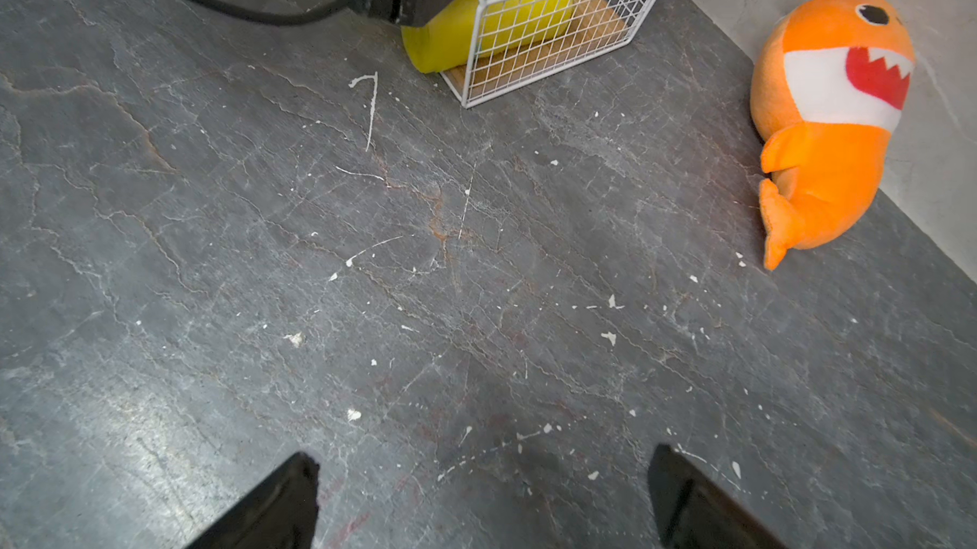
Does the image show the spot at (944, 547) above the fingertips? No
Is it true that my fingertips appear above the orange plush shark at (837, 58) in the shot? No
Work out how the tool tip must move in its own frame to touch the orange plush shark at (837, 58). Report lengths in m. Right 0.261 metres, up 0.095 metres, forward 0.252 metres
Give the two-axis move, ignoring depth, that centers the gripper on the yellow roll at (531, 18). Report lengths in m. Right 0.025 metres, up 0.119 metres
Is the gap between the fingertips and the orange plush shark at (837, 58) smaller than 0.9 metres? Yes
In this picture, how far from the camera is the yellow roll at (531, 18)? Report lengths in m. Around 0.261 metres
